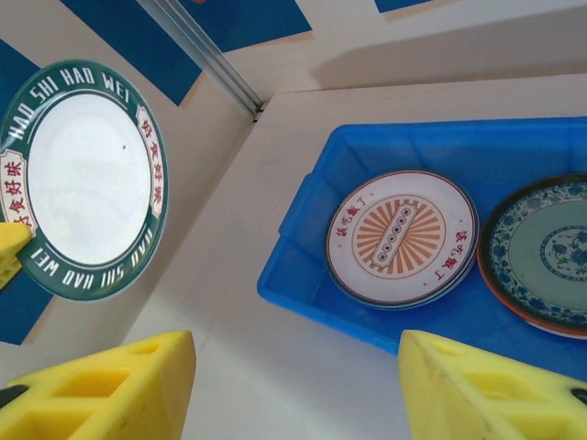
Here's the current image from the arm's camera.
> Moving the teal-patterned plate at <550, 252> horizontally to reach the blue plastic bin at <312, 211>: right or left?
left
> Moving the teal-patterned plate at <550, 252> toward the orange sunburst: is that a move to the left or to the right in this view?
left
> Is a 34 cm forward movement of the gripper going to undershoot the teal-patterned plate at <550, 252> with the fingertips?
nope
